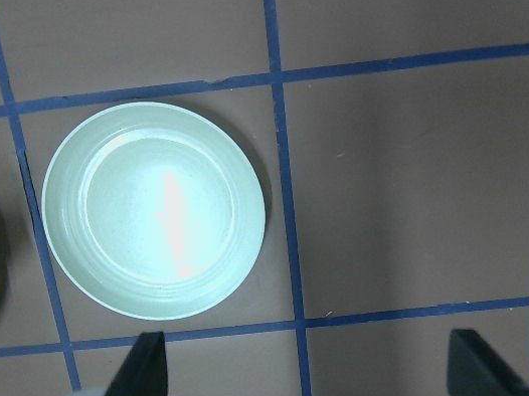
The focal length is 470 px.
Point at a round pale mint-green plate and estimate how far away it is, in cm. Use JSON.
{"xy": [154, 205], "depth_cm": 43.4}
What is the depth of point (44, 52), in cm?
40.9
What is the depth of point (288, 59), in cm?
40.9
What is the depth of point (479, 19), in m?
0.40
